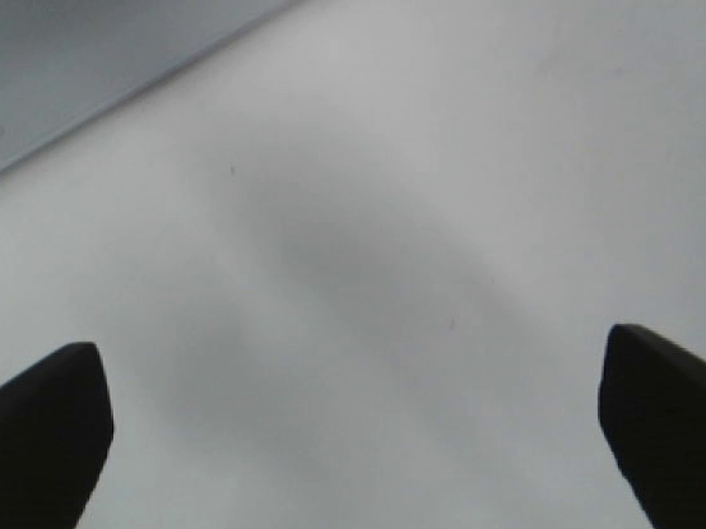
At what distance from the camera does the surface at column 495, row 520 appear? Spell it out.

twenty-six centimetres

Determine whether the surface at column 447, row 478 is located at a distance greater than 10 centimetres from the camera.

yes

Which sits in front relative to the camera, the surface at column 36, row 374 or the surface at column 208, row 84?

the surface at column 36, row 374

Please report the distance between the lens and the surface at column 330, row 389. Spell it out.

twenty-six centimetres

